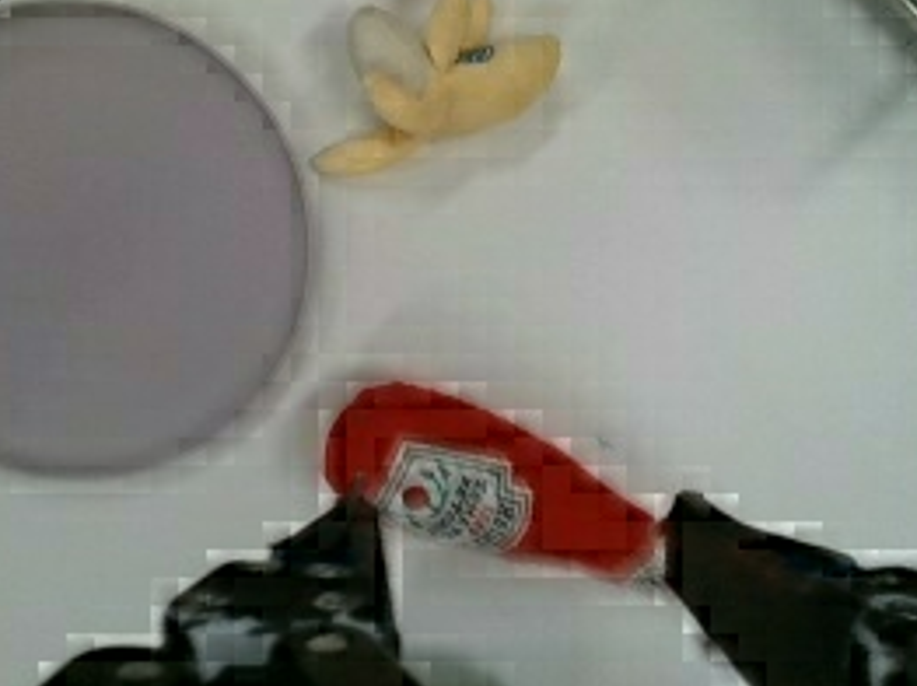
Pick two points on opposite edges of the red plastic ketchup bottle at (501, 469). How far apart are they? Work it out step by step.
Actual size ≈ 6.8 cm
Edges: (472, 544), (520, 423)
Size in pixels = √((520 - 472)² + (544 - 423)²) = 130 px
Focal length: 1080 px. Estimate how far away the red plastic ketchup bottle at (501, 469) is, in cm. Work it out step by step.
Distance from the camera = focal length · actual size / size in pixels = 1080 · 6.8 / 130 = 56.5 cm
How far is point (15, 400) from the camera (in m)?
0.55
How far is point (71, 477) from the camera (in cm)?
56.4
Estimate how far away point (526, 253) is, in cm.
58.3
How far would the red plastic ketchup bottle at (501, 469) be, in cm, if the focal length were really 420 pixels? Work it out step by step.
Distance from the camera = focal length · actual size / size in pixels = 420 · 6.8 / 130 = 22.0 cm
